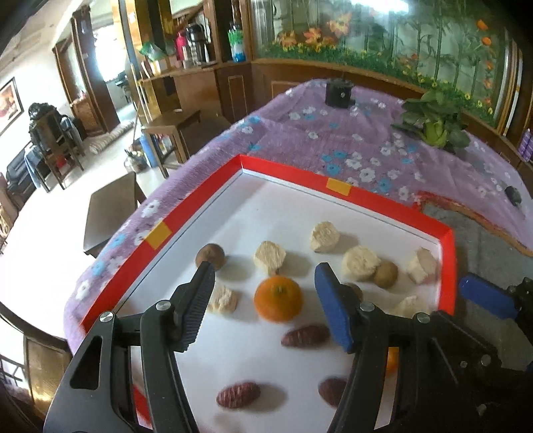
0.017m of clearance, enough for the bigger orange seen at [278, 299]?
no
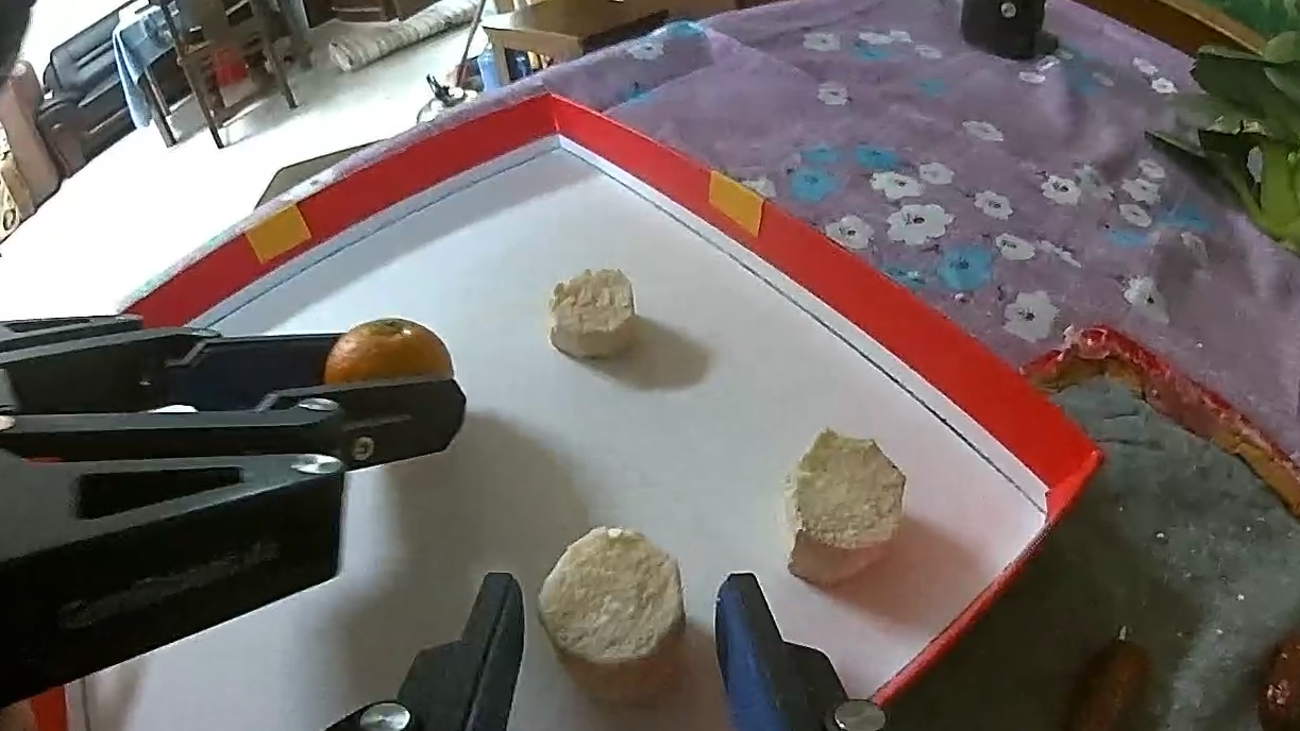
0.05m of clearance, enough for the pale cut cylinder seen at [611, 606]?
yes
